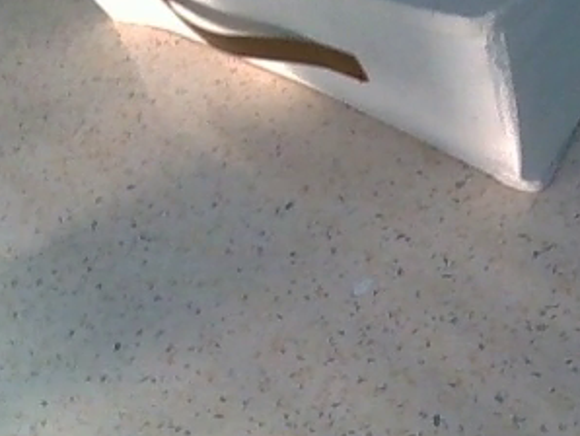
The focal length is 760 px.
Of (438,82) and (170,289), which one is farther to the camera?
(170,289)

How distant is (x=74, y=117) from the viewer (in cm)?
47.7

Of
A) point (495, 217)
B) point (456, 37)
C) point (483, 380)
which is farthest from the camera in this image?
point (495, 217)

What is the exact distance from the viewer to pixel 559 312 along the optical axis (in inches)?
12.10

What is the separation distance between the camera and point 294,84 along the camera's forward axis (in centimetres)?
43.6

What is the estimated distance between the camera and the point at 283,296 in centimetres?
35.5

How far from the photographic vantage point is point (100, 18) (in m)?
0.530

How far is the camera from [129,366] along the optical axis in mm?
359

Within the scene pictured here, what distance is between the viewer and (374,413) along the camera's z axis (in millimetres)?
308

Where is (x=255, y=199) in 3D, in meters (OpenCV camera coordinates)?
(-0.016, -0.009, 0.396)

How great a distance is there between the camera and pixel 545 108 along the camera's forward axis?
30.9 cm

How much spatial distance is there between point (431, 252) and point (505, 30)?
0.116m

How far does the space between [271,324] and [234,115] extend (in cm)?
13.9

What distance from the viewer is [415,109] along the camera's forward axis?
343mm

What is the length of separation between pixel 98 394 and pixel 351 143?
0.172m

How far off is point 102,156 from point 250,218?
0.110 meters

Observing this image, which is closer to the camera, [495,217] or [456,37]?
[456,37]

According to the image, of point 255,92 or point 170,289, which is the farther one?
point 255,92

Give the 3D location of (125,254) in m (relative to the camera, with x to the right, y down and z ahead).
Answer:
(-0.082, 0.018, 0.400)

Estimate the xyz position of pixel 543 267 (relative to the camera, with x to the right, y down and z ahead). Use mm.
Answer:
(111, 22, 321)

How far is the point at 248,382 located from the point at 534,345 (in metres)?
0.124

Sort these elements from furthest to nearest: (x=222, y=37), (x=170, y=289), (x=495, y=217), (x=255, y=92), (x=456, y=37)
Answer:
(x=255, y=92) → (x=222, y=37) → (x=170, y=289) → (x=495, y=217) → (x=456, y=37)

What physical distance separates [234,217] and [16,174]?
14.8 centimetres
